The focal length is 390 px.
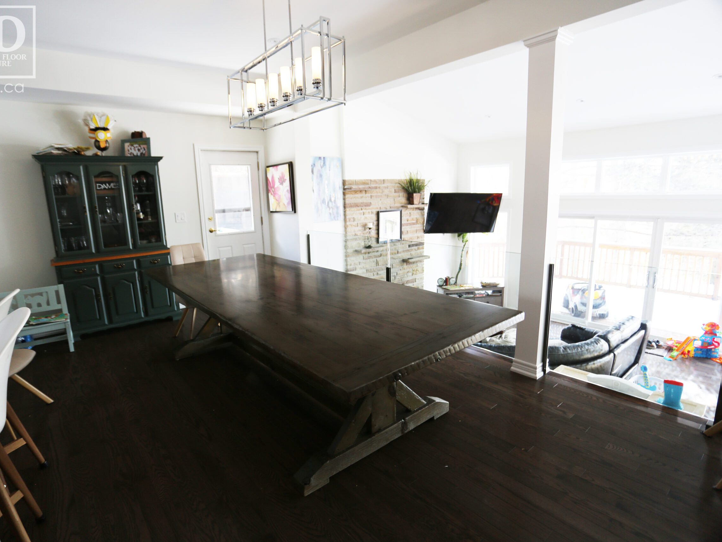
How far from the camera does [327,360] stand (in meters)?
1.52

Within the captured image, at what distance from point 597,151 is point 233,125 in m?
5.57

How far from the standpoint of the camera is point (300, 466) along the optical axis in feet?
6.32

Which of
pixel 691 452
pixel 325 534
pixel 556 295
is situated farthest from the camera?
pixel 556 295

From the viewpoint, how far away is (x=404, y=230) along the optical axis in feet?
20.7

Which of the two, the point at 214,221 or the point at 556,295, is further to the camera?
the point at 214,221

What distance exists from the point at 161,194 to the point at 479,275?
358 cm

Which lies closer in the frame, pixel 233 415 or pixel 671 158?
pixel 233 415

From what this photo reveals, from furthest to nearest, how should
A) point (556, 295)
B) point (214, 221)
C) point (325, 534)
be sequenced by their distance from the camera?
point (214, 221)
point (556, 295)
point (325, 534)

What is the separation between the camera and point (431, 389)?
2671 mm

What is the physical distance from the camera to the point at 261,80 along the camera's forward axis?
2.51 meters

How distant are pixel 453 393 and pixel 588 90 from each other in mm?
4093

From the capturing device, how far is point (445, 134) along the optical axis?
6.86 metres

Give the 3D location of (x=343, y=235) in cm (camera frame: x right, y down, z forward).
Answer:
(-24, -46, 510)

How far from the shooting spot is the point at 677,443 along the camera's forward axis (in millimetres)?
2079

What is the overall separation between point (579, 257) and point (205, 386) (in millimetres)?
6124

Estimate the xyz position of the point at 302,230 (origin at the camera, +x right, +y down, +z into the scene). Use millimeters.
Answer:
(-742, -500, 4859)

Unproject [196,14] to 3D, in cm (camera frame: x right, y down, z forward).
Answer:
(-116, -179, 268)

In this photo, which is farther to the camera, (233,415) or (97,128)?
(97,128)

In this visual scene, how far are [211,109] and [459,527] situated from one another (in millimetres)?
4425

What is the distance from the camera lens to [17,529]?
4.55 ft

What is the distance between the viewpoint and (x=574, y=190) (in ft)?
21.2

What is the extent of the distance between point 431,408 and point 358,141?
4139mm
